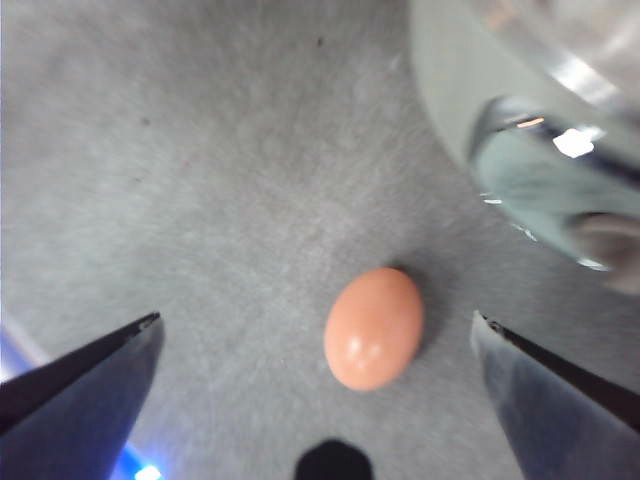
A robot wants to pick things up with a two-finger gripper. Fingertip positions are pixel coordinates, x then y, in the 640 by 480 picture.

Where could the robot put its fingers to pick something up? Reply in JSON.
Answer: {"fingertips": [[318, 305], [441, 350]]}

